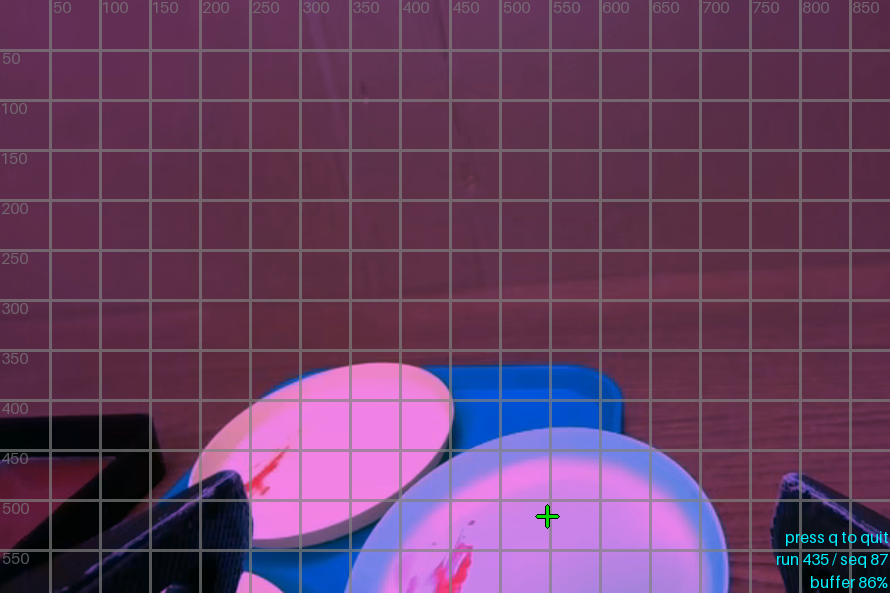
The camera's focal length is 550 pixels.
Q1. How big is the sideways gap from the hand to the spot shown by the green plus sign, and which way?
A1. Right by 0.021 meters

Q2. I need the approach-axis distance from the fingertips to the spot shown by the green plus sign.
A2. About 0.159 meters

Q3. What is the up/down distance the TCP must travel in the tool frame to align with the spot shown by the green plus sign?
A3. Down by 0.167 meters

